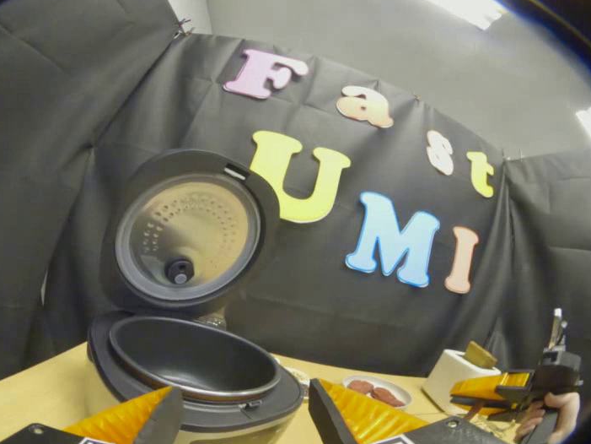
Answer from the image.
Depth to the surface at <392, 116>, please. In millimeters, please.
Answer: The depth is 1101 millimeters.
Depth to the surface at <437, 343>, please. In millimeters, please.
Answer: The depth is 975 millimeters.
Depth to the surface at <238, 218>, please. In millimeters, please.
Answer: The depth is 381 millimeters.
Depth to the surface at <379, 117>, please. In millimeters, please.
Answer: The depth is 1101 millimeters.
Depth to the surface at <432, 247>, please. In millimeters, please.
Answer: The depth is 1015 millimeters.
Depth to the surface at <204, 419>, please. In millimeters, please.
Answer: The depth is 136 millimeters.
